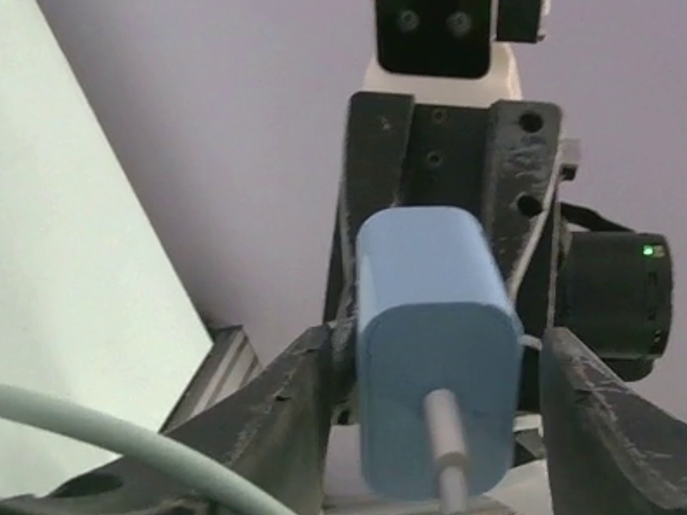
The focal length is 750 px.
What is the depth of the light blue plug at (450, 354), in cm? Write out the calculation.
True size ≈ 2.8 cm
Edges: (357, 354), (520, 354)
Size in the image = 520 - 357 = 163 px
Depth = focal length × true size / size in the image = 750 × 2.8 / 163 = 12.9 cm
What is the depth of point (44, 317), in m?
0.575
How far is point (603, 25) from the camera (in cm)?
64.3
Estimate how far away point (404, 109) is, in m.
0.240
